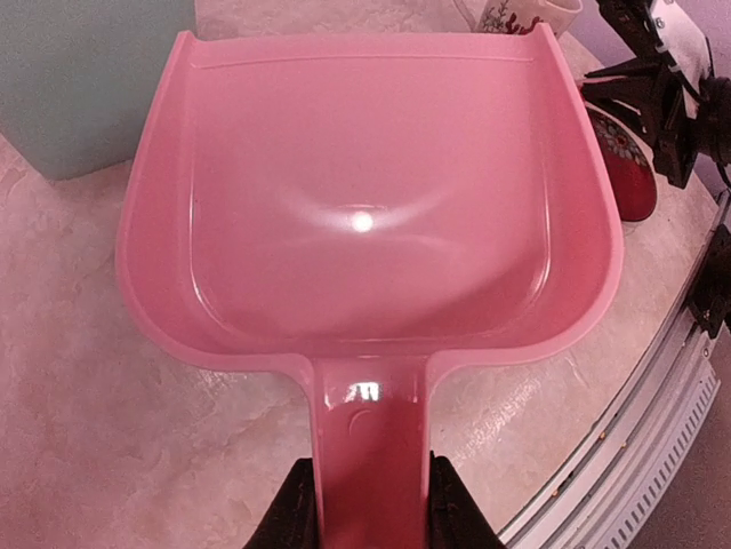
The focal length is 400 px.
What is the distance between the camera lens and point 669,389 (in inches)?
12.98

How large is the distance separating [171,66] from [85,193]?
251 millimetres

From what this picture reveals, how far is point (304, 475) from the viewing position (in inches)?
3.26

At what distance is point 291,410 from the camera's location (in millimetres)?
270

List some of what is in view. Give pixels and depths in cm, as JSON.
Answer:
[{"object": "pink dustpan", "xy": [366, 206], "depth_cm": 12.6}]

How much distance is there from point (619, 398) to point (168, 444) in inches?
15.17

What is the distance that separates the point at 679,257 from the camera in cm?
39.4

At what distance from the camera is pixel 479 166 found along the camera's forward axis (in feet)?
0.42

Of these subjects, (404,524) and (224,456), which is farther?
(224,456)

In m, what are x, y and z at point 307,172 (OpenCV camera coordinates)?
(-0.019, -0.033, 0.127)

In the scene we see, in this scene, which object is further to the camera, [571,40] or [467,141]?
[571,40]

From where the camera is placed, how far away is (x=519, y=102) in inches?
5.07

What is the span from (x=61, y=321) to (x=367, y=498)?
0.990 feet

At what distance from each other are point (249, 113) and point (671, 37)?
8.86 inches

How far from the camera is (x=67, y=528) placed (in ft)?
0.67

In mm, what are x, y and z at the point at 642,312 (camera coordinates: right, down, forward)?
(289, 39, 354)

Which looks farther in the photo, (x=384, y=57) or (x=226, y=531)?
(x=226, y=531)

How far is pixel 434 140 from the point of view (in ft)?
0.42
